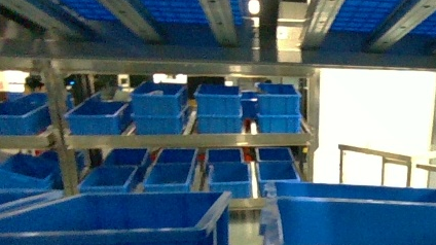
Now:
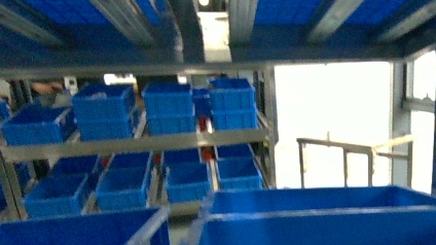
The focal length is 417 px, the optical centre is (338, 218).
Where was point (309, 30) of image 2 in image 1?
[375, 38]
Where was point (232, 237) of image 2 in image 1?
[298, 216]
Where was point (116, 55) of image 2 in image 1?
[203, 52]
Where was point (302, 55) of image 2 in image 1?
[365, 61]
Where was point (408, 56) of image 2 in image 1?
out of view
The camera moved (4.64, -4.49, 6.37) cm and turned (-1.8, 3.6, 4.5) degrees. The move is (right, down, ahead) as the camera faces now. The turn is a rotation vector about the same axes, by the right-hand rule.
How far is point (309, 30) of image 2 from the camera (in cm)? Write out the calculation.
Match in image 1: (375, 38)
Lens distortion: small
Without the rotation = (375, 38) rotated by (1.8, -3.6, -4.5) degrees = (334, 21)
Disparity in x = 334 − 309 = 25 px
Pixels from centre = 334 − 338 = -4 px
Depth = (focal length × move right − pixels from centre × move ahead) ÷ disparity = (417 × 4.64 − (-4) × 6.37) ÷ 25 = (1934.88 − (-25.48)) ÷ 25 = 1960.36 ÷ 25 = 78.4 cm
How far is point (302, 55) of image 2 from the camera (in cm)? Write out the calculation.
Match in image 1: (365, 61)
Lens distortion: small
Without the rotation = (365, 61) rotated by (1.8, -3.6, -4.5) degrees = (326, 45)
Disparity in x = 326 − 302 = 24 px
Pixels from centre = 326 − 338 = -12 px
Depth = (focal length × move right − pixels from centre × move ahead) ÷ disparity = (417 × 4.64 − (-12) × 6.37) ÷ 24 = (1934.88 − (-76.44)) ÷ 24 = 2011.32 ÷ 24 = 83.8 cm
